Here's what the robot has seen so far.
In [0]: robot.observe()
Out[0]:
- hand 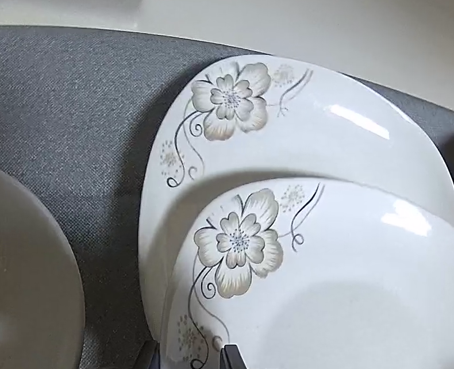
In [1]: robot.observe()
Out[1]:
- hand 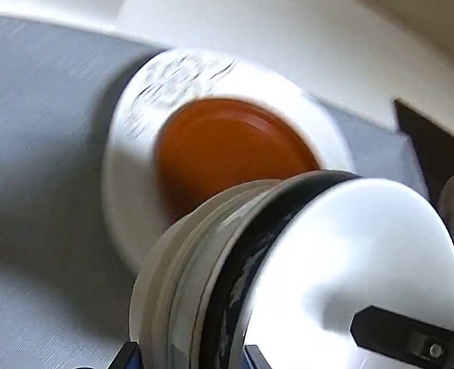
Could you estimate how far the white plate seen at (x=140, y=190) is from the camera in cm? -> Approximately 28.0cm
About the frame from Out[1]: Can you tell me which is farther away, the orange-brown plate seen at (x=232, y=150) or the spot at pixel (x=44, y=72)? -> The orange-brown plate seen at (x=232, y=150)
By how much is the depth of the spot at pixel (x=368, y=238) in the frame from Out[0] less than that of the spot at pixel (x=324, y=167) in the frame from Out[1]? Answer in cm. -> 16.3cm
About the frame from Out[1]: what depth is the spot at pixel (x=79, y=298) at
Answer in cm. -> Approximately 25.4cm
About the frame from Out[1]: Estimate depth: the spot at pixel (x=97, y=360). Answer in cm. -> Approximately 24.7cm
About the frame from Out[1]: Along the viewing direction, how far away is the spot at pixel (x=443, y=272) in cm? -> Approximately 15.8cm
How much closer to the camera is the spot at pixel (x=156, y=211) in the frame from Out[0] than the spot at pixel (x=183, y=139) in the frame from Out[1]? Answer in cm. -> 13.0cm
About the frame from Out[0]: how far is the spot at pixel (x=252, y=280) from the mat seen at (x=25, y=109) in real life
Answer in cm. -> Approximately 14.1cm
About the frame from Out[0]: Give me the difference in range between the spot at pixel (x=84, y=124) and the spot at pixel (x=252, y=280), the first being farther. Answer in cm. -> Approximately 3.6cm
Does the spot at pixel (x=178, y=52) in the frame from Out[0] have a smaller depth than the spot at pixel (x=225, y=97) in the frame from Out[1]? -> Yep
